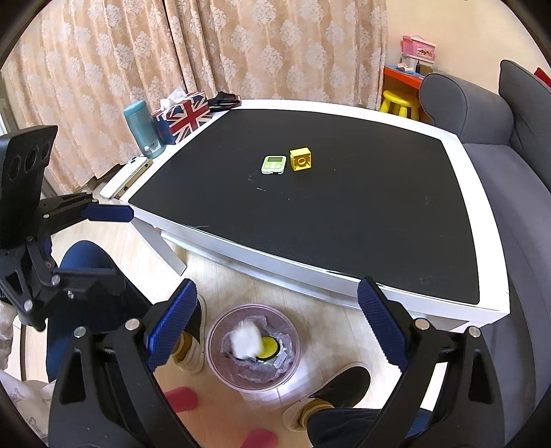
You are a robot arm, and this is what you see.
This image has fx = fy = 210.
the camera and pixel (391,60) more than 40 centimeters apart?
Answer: Yes.
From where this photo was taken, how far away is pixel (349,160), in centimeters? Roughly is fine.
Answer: 37 centimeters.
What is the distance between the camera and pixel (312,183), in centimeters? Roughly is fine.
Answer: 33 centimeters.
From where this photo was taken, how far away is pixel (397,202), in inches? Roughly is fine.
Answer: 11 inches.
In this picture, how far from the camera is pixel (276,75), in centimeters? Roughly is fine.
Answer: 103 centimeters.
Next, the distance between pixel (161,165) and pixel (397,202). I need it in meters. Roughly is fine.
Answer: 0.50 meters.
